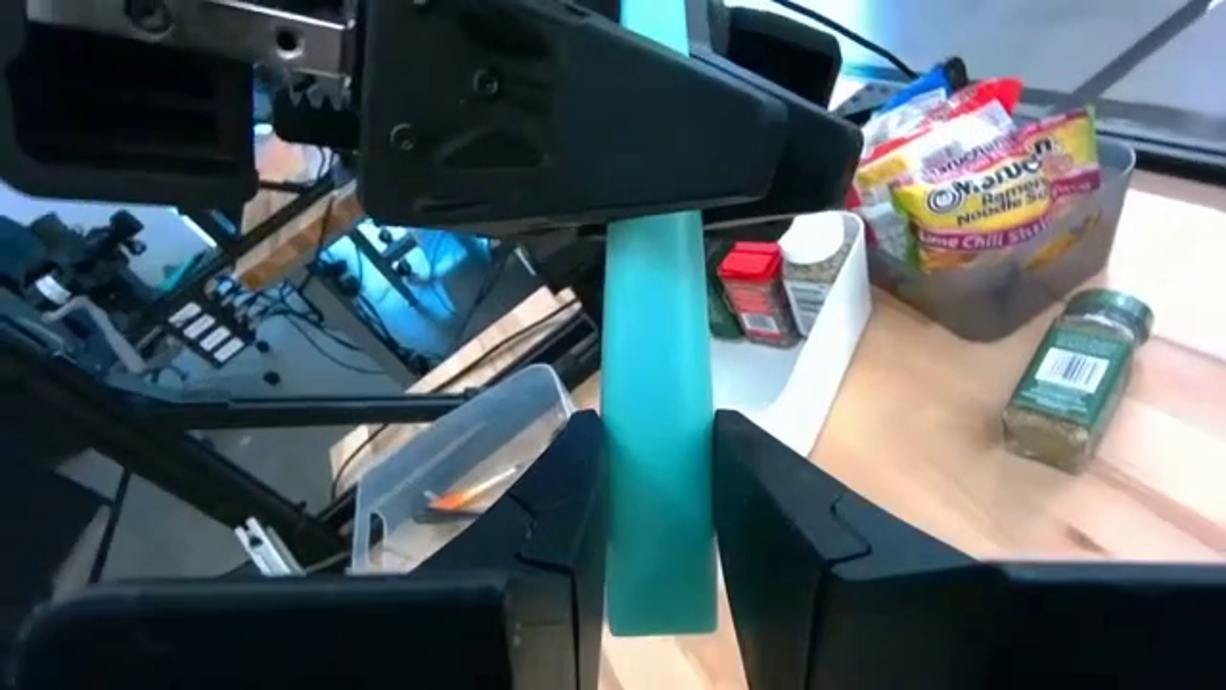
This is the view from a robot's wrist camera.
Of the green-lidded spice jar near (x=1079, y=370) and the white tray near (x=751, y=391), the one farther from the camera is the white tray.
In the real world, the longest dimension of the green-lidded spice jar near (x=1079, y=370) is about twelve centimetres.
